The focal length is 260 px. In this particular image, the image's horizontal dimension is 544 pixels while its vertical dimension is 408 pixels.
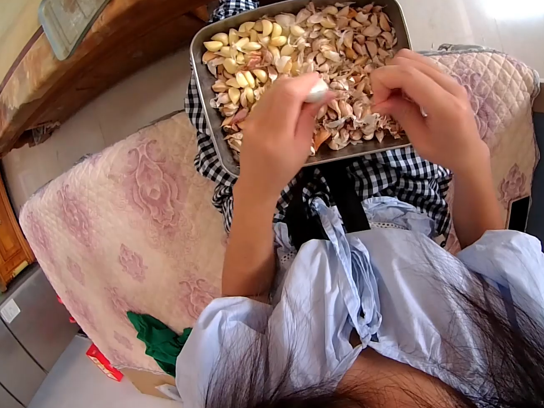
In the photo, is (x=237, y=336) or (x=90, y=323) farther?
(x=90, y=323)

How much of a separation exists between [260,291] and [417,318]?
214 mm

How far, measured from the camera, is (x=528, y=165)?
34.6 centimetres

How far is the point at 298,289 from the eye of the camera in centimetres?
22.6

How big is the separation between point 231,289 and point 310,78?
269 mm

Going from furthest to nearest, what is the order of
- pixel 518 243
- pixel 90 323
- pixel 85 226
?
pixel 90 323, pixel 85 226, pixel 518 243

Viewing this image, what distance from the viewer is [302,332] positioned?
0.624 ft

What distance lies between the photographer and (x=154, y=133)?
1.462ft

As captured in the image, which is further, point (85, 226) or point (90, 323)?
point (90, 323)

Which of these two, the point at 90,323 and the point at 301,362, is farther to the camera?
the point at 90,323

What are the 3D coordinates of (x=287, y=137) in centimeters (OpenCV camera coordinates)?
(1.0, -4.6, 17.5)

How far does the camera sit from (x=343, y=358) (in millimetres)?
168

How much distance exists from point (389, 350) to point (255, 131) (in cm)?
19.9

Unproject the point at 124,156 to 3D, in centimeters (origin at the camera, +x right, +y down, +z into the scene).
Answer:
(-30.5, -9.4, 45.9)

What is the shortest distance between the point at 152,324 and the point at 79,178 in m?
0.449

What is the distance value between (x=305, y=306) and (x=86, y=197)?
57.7 centimetres

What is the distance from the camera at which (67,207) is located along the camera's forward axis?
0.540 meters

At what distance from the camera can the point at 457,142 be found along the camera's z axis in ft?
0.448

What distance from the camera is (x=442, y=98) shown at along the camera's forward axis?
12.1cm

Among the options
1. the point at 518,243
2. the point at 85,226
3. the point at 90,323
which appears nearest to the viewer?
the point at 518,243

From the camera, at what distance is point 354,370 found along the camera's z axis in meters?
0.159

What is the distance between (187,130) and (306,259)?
32.4 centimetres

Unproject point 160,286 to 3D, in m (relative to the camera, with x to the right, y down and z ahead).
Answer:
(-0.288, 0.212, 0.594)
